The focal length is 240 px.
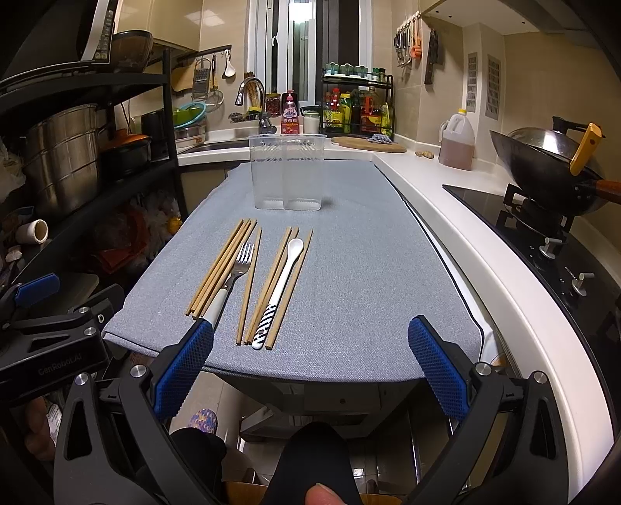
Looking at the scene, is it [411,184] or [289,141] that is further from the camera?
[411,184]

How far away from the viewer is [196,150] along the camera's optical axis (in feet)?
3.611

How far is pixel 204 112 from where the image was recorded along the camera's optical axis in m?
1.116

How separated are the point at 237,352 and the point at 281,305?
0.078 meters

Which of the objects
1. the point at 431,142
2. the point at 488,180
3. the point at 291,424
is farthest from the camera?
the point at 431,142

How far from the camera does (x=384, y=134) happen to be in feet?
3.772

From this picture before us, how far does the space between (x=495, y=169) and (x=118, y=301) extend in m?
1.223

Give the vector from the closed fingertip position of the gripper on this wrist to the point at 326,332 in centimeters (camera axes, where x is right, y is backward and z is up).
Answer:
(1.6, -10.9, -4.5)

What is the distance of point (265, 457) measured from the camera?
2.109ft

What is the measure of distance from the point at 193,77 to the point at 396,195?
1.455 metres

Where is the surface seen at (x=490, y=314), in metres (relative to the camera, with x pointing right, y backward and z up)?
(0.232, -0.236, -0.077)

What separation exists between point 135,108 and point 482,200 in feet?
5.026

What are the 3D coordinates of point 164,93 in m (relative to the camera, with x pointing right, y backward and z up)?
(-0.578, -0.646, 0.638)

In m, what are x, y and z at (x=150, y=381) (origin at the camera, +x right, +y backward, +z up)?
(-0.056, -0.060, -0.044)

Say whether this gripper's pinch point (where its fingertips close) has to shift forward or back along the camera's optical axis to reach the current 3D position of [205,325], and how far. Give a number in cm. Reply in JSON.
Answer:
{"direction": "back", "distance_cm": 3.0}

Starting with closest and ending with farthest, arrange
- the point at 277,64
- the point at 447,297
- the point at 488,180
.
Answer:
the point at 447,297
the point at 488,180
the point at 277,64

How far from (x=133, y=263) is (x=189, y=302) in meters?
0.679

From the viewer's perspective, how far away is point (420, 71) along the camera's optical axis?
725 mm

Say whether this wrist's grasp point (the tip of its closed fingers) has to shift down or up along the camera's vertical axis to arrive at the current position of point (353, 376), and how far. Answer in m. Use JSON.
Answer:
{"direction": "down", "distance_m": 0.076}

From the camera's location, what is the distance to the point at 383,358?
0.690ft

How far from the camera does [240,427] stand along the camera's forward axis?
67.8 centimetres

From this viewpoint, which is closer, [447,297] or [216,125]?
[447,297]

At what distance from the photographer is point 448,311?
254 millimetres

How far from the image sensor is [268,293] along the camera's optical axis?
11.11 inches

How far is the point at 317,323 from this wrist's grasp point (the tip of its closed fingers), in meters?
0.127

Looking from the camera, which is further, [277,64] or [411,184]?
[277,64]

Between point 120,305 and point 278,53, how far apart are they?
5.396ft
